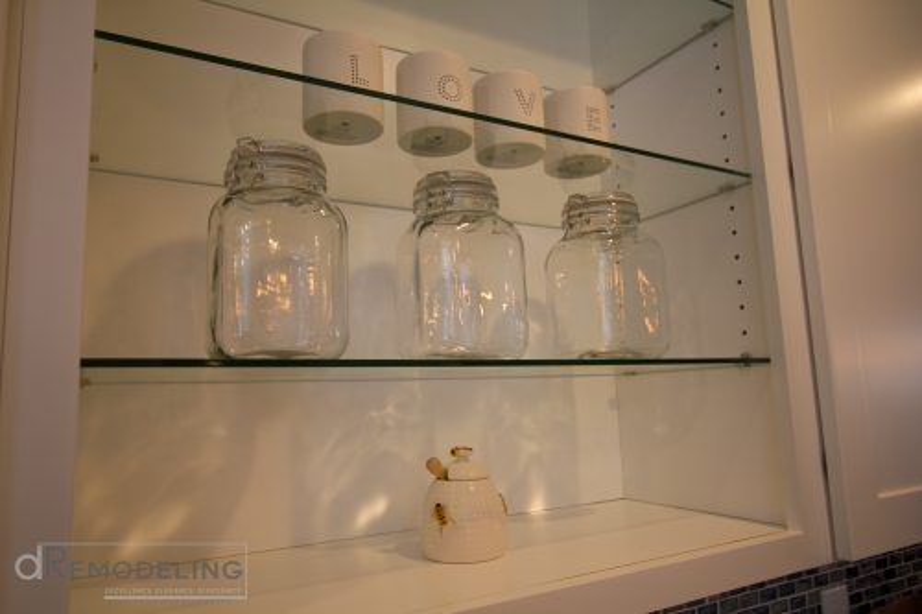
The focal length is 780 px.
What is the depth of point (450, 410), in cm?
105.0
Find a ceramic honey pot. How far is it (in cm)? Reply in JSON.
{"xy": [461, 513], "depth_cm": 84.7}
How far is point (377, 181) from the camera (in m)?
0.99
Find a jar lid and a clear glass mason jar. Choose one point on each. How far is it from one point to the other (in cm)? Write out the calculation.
Jar lid: at (273, 159), depth ≈ 84.5 cm
Clear glass mason jar: at (277, 257), depth ≈ 85.1 cm
Gap in the image plane ≈ 10.6 cm
Depth gap = 85.1 - 84.5 = 0.6 cm
Distance = sqrt(gap in the image plane^2 + depth gap^2) = sqrt(10.6^2 + 0.6^2) = 10.6 cm
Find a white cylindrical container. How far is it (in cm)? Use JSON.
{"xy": [338, 104], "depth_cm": 84.6}
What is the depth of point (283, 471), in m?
0.93
